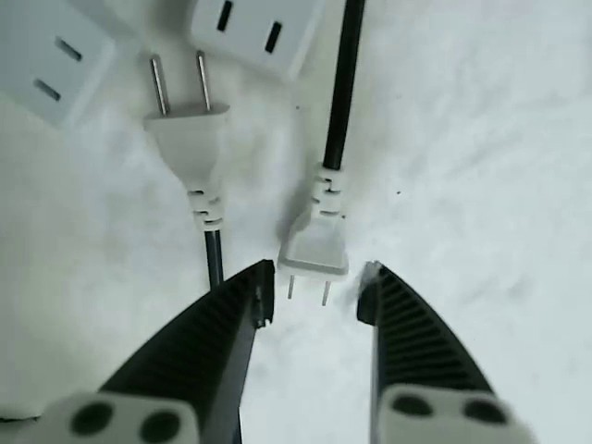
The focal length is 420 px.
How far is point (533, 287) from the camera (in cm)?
15.8
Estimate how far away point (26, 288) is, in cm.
15.9
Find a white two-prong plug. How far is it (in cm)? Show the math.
Pixel: (313, 252)
Edges: (310, 276), (334, 170)
Span in pixels = sqrt((334 - 310)**2 + (276 - 170)**2) = 109 px
True span ~ 3.7 cm
Distance = focal length * true span / span in pixels = 420 * 3.7 / 109 = 14.3 cm
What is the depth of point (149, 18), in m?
0.119
